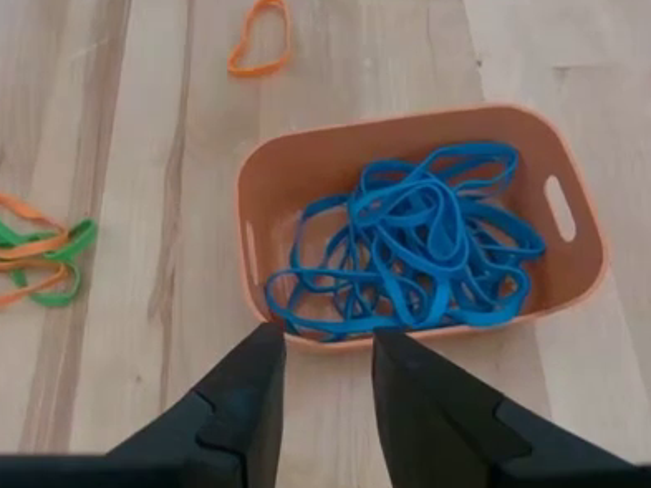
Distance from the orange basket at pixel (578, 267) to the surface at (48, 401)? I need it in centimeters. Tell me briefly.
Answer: About 26.2 cm apart.
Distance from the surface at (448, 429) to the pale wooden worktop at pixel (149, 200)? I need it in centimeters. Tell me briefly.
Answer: About 27.1 cm apart.
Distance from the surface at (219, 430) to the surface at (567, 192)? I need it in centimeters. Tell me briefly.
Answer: About 23.1 cm apart.
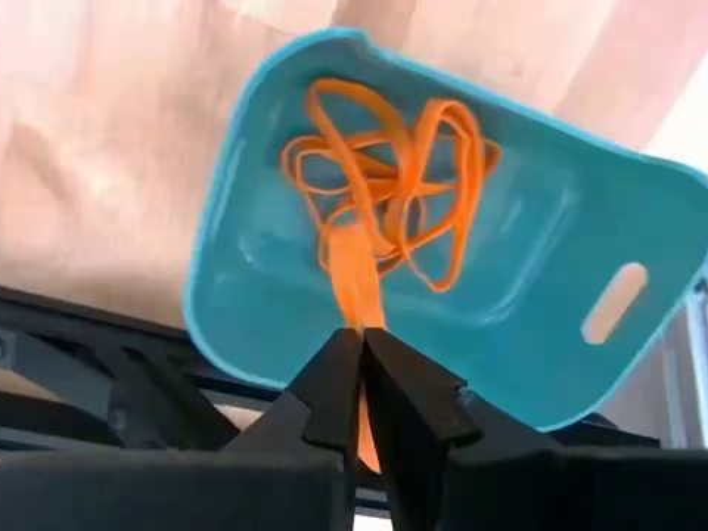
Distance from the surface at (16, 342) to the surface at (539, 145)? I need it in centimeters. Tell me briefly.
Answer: About 20.8 cm apart.
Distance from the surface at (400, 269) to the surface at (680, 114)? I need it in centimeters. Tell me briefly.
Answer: About 12.8 cm apart.
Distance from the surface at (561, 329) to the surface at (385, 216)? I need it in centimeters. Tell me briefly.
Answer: About 8.7 cm apart.
